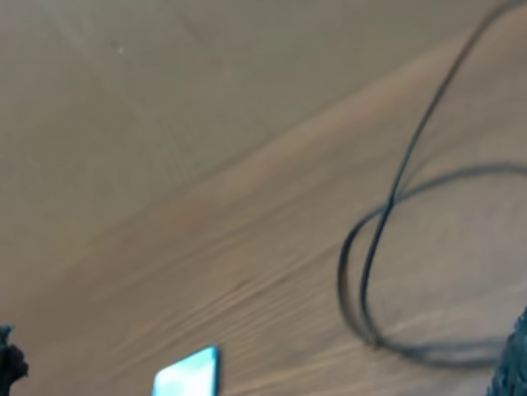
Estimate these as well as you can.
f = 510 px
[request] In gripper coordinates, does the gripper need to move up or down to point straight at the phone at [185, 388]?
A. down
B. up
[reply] A
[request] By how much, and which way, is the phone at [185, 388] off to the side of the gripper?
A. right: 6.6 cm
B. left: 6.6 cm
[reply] B
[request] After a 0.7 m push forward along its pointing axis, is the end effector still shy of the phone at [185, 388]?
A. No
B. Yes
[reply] A
